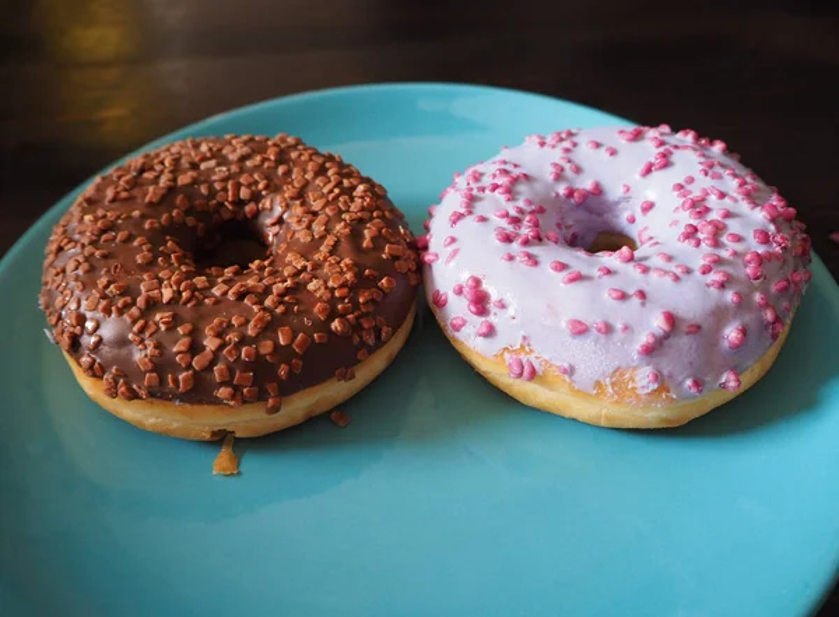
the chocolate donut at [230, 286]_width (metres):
0.089
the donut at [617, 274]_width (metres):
0.090
